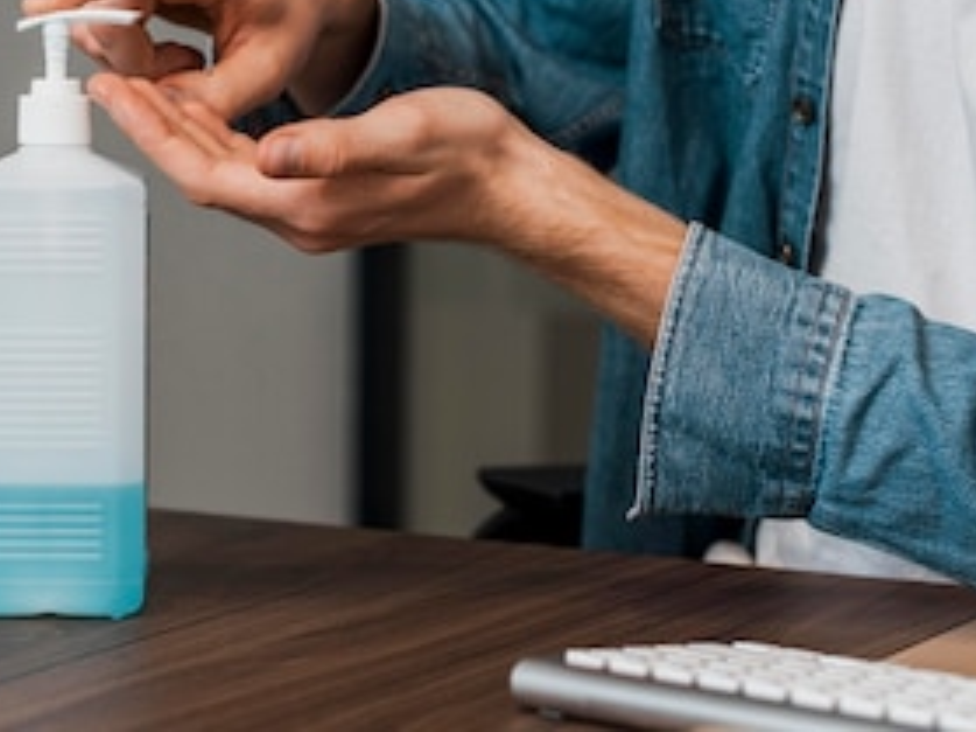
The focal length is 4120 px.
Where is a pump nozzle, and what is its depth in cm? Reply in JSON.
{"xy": [57, 85], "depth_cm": 166.4}
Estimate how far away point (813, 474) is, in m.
1.752
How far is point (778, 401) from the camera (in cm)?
174.6
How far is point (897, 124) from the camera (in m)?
2.057
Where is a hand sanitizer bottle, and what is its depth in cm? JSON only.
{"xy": [54, 362], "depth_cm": 166.6}
